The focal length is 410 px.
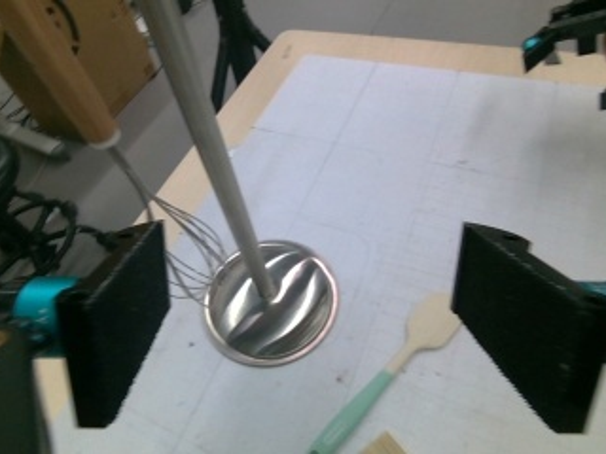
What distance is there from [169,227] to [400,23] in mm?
1716

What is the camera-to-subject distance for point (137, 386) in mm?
399

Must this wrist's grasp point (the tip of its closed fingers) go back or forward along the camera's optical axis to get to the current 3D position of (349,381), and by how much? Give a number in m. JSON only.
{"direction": "forward", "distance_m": 0.270}

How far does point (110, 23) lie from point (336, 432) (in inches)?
69.72

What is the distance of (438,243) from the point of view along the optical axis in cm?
46.0

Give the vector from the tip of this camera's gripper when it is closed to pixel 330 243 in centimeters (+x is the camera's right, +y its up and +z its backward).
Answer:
(3.0, -1.1, -36.1)

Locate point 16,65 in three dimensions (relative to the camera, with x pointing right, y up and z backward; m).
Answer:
(-1.024, 0.579, -1.380)

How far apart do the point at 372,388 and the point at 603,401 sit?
18.5cm

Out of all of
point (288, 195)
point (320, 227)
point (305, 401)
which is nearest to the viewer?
point (305, 401)

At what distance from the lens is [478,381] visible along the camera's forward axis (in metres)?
0.37

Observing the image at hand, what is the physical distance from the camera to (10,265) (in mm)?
1180

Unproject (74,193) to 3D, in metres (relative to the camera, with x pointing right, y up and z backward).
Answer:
(-0.857, 0.124, -1.477)

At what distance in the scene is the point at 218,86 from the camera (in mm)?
1495

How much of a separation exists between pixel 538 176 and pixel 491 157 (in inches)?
2.21

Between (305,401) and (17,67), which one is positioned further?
(17,67)

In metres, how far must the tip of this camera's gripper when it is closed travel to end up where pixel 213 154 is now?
0.17

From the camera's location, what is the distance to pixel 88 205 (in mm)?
1435

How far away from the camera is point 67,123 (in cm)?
158.1

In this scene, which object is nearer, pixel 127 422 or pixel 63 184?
pixel 127 422

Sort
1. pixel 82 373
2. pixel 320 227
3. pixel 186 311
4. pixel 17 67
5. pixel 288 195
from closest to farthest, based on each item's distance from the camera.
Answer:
pixel 82 373, pixel 186 311, pixel 320 227, pixel 288 195, pixel 17 67

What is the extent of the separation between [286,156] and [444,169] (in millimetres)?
202

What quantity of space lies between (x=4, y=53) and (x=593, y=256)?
174.1 centimetres

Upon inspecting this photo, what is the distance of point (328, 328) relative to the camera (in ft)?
1.35

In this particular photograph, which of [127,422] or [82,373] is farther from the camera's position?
[127,422]

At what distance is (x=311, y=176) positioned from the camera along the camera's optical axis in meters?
0.54

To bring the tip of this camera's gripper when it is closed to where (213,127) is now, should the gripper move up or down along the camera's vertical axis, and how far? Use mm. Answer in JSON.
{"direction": "up", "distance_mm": 68}

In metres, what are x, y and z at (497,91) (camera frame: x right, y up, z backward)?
(0.270, 0.189, -0.593)
